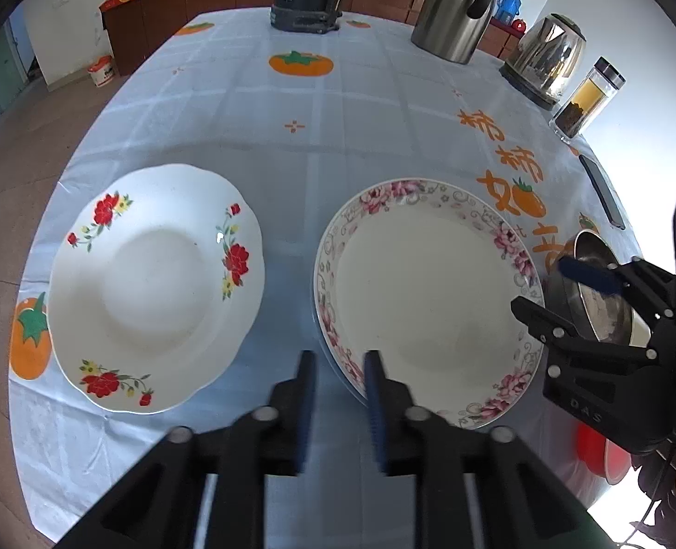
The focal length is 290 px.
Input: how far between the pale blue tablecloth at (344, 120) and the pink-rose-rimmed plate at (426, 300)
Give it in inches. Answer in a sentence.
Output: The Euclidean distance from the pale blue tablecloth at (344, 120) to the pink-rose-rimmed plate at (426, 300) measures 8.0 in.
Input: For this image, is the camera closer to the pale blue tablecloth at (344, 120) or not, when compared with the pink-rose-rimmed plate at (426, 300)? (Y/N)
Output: N.
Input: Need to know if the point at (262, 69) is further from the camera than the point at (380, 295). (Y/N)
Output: Y.
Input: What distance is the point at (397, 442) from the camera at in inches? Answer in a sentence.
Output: The scene depth at the point at (397, 442) is 2.6 in.
